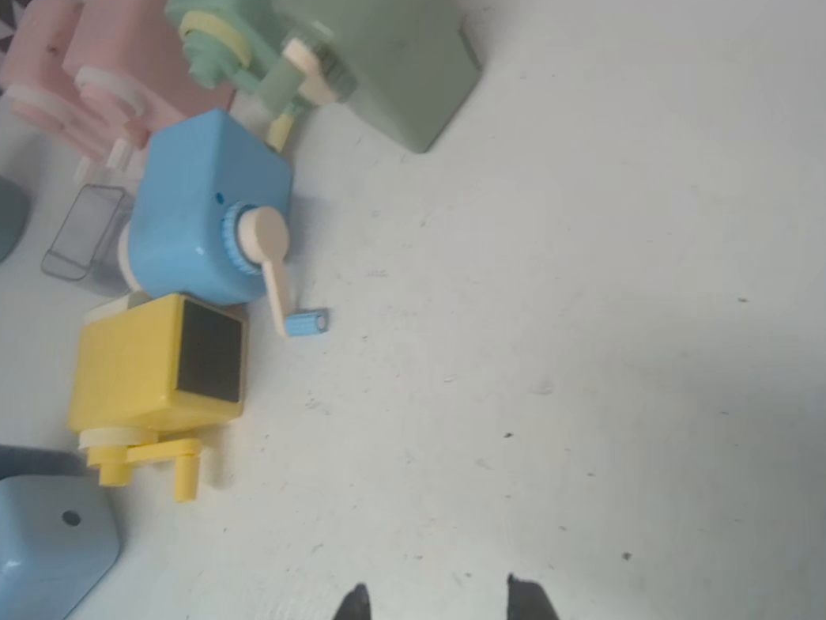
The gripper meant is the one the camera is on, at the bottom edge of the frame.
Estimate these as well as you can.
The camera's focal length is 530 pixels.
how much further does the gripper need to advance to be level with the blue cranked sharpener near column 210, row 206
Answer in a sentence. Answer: Only counting the approach direction, the blue cranked sharpener near column 210, row 206 is forward of the fingertip plane by 17.7 cm.
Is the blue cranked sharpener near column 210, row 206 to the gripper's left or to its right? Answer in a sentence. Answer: Compared with the jaws, the blue cranked sharpener near column 210, row 206 is off to the left.
